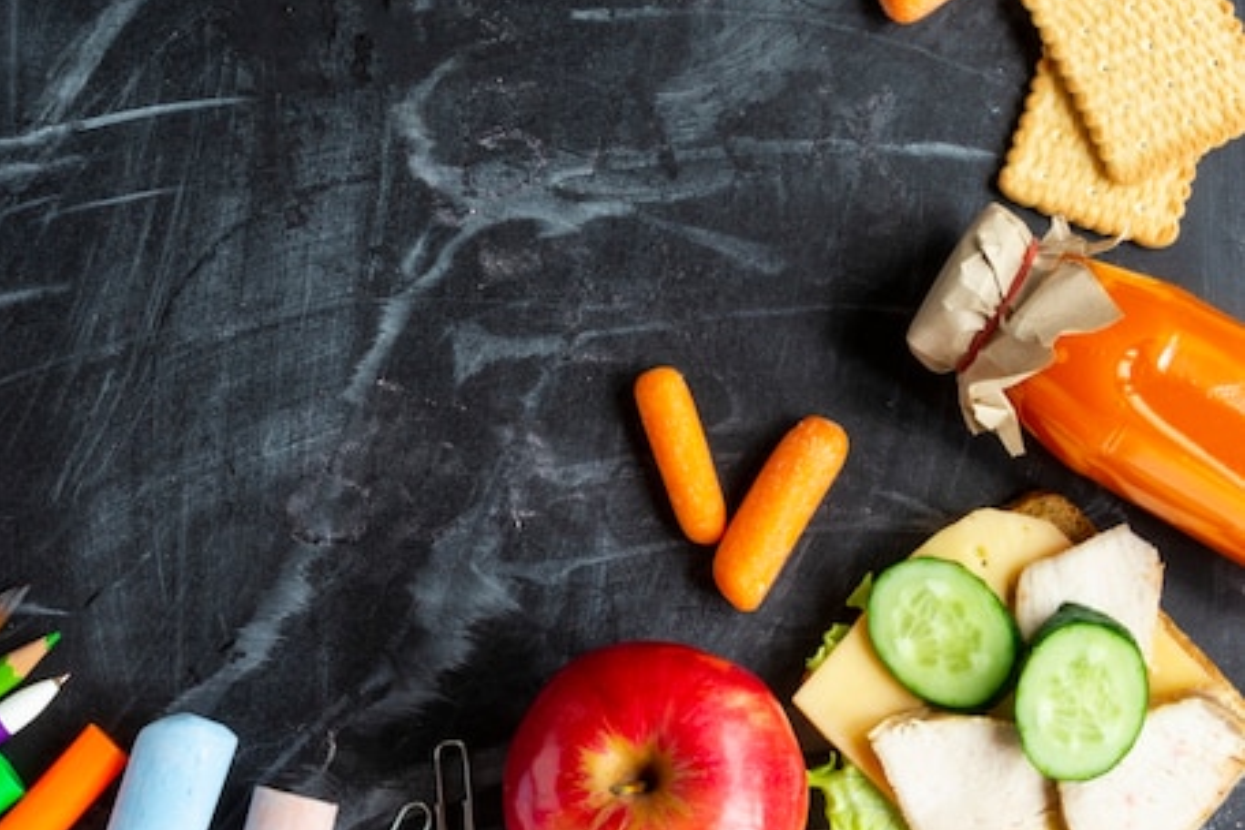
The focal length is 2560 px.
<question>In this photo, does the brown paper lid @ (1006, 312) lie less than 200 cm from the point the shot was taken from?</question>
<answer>yes</answer>
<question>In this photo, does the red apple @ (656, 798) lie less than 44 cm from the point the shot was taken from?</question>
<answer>no</answer>
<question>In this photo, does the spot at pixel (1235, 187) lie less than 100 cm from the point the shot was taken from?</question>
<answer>yes</answer>
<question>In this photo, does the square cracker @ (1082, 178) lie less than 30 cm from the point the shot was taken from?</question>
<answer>no</answer>
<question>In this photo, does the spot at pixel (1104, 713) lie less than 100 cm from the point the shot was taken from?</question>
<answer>yes</answer>
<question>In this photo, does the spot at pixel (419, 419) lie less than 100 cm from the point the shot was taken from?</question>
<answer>yes</answer>
